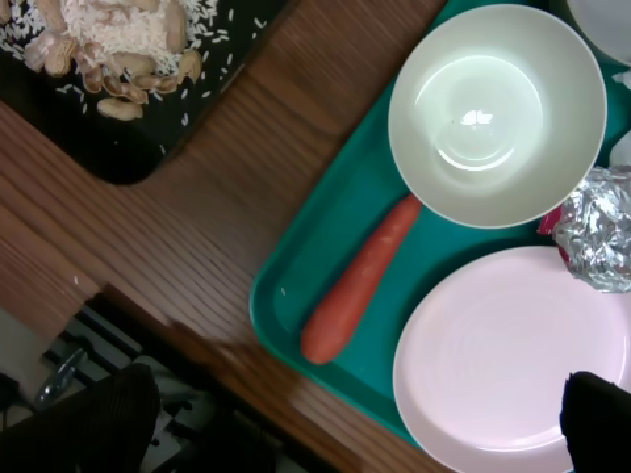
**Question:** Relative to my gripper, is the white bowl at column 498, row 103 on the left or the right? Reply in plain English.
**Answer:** Easy: right.

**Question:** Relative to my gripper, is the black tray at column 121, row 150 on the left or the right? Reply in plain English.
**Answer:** Easy: left.

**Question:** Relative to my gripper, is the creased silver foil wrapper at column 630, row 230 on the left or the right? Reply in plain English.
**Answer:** Easy: right.

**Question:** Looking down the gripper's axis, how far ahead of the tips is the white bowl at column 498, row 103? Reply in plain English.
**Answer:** 0.211 m from the fingertips.

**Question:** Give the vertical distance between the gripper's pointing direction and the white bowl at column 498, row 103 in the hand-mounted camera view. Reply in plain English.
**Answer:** Move 0.030 m up.

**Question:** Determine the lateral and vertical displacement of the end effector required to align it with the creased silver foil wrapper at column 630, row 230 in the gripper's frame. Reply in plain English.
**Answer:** It's 0.158 m right and 0.034 m down.

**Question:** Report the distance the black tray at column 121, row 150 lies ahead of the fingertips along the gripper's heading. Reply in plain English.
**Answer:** Approximately 0.205 m.

